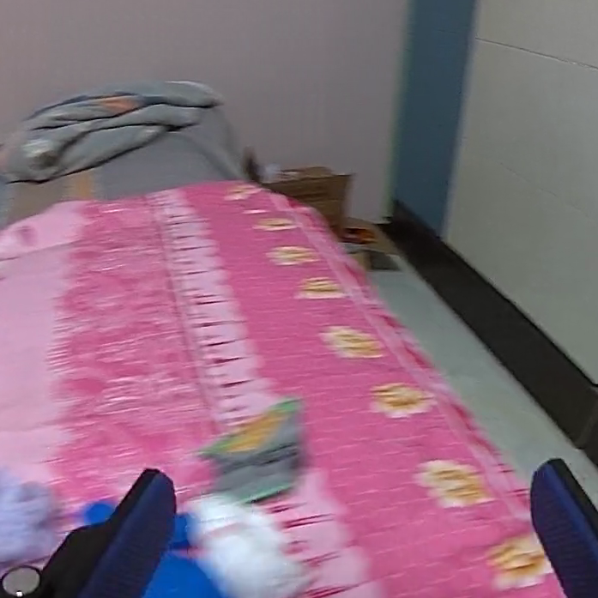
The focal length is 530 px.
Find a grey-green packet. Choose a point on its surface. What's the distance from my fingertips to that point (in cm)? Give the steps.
Where the fingertips would meet: at (350, 470), depth ≈ 13.1 cm
Grey-green packet: at (267, 445), depth ≈ 30.7 cm
Forward = object depth - fingertip depth = 30.7 - 13.1 = 17.6 cm
Right of the fingertips ≈ -5.0 cm
Down from the fingertips ≈ 3.2 cm
Straight-line distance = sqrt(forward^2 + right^2 + down^2) = sqrt(17.6^2 + (-5.0)^2 + 3.2^2) = 18.6 cm
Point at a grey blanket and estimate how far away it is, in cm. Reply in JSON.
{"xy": [121, 127], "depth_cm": 105.4}
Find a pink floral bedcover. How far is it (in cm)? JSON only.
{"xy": [198, 299], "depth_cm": 51.3}
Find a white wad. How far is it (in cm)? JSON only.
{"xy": [250, 552], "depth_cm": 25.7}
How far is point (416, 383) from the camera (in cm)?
45.8
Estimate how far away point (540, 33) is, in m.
1.01
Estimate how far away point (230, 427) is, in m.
0.37
